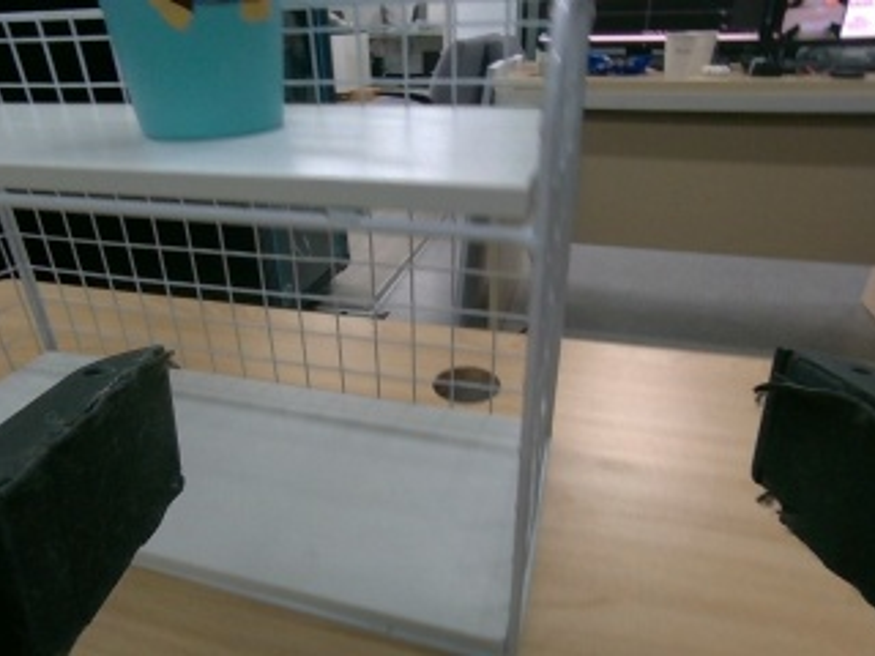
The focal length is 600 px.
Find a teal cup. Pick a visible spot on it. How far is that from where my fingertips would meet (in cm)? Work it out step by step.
Where the fingertips would meet: pixel (461, 362), depth ~ 11.2 cm
Teal cup: pixel (195, 47), depth ~ 21.5 cm
Forward = object depth - fingertip depth = 21.5 - 11.2 = 10.3 cm
Right of the fingertips ~ -8.9 cm
Down from the fingertips ~ -10.8 cm
Straight-line distance = sqrt(forward**2 + right**2 + down**2) = sqrt(10.3**2 + (-8.9)**2 + (-10.8)**2) = 17.4 cm
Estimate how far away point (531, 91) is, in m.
1.47
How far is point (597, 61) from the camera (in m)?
1.53
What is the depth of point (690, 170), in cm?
145.7
